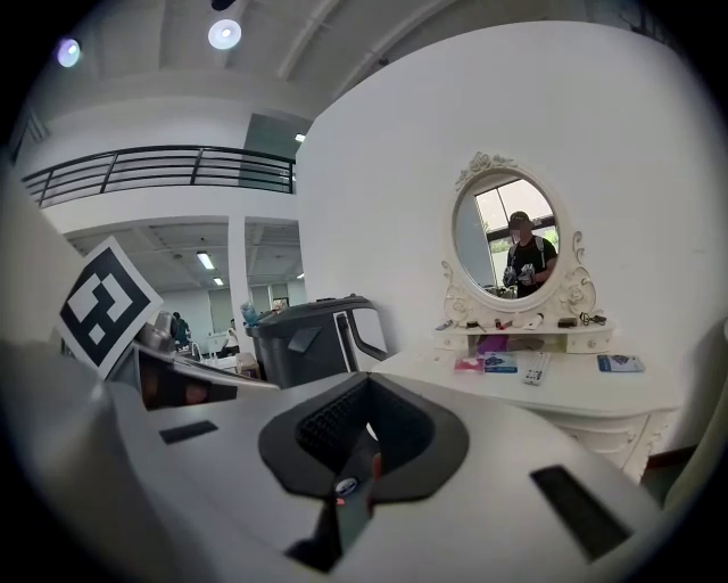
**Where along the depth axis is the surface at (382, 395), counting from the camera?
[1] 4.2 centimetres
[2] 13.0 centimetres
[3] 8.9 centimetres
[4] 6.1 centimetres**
[3]

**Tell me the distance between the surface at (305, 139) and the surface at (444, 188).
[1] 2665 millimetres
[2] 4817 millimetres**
[1]

